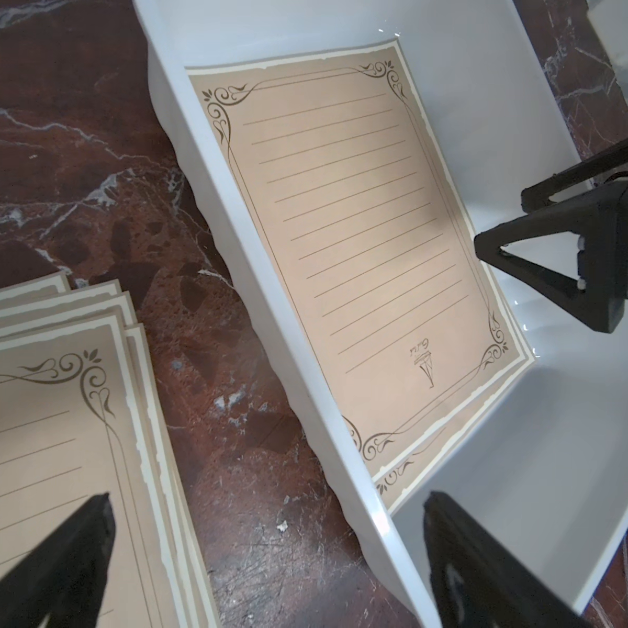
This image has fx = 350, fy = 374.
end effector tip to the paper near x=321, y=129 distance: 8.7 inches
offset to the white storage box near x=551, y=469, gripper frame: 7.5 inches right / 4.2 inches down / 4.0 inches forward
